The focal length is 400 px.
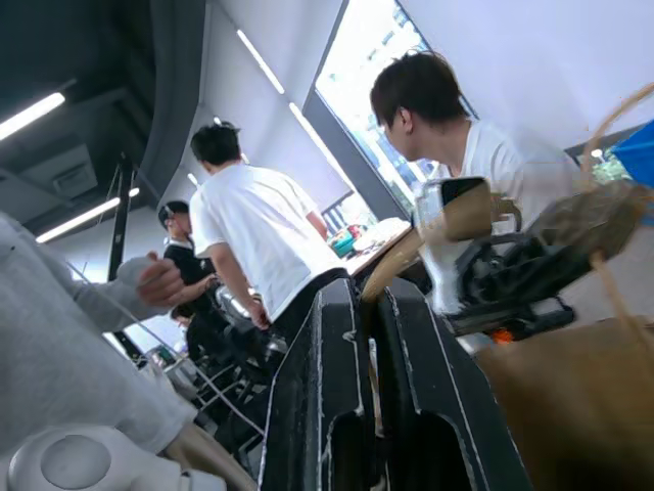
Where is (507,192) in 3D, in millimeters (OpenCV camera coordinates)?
(406, -115, 872)

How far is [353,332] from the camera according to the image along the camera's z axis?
0.071 meters

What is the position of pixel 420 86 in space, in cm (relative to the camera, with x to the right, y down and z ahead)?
(22.5, -36.0, 90.6)

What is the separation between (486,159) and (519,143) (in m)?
0.075

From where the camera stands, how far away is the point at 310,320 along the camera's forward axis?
77 millimetres

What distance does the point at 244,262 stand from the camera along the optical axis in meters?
1.316

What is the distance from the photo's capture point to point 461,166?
953 millimetres

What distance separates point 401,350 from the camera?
69 millimetres

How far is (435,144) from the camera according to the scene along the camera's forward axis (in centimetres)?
94.5

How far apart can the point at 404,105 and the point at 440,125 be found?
0.096m

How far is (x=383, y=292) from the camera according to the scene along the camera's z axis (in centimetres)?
8.3

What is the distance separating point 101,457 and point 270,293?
99.4cm

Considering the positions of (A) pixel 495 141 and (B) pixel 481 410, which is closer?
(B) pixel 481 410

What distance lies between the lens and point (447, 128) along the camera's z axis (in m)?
0.924

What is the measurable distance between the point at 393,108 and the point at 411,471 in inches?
37.84

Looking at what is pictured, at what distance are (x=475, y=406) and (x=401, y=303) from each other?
0.023m

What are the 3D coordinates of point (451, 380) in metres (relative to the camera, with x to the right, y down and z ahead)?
(0.021, 0.021, 0.064)

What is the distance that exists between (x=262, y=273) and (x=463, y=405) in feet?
4.060

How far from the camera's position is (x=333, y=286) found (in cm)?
8.4
